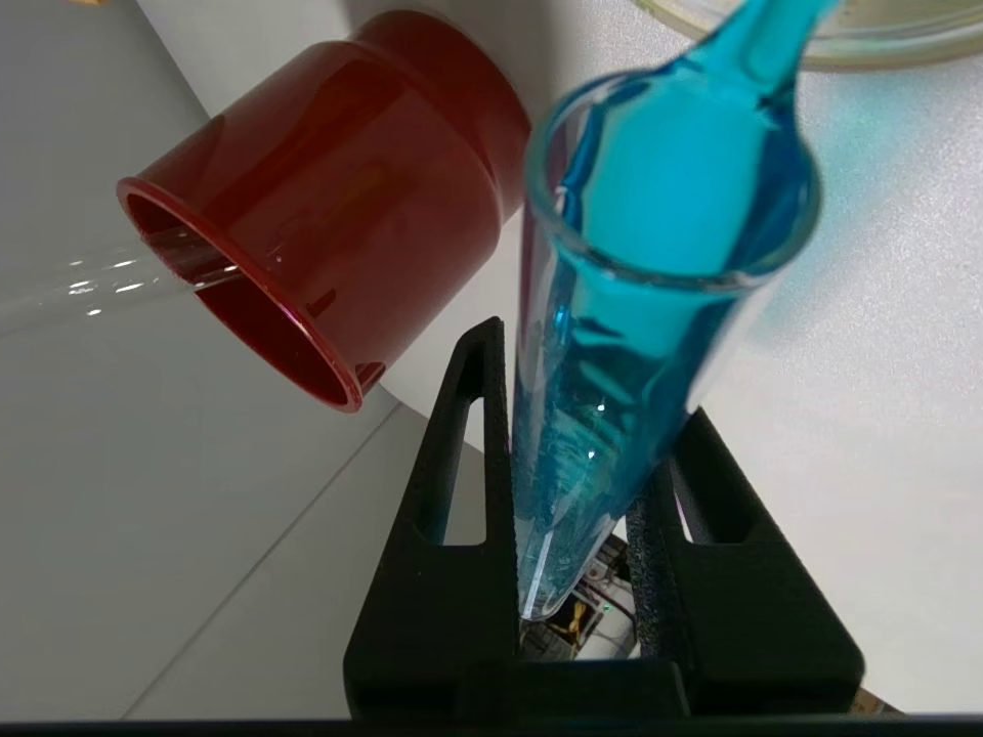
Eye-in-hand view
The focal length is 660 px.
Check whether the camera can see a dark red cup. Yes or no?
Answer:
yes
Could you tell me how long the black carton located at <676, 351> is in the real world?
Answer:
not in the image
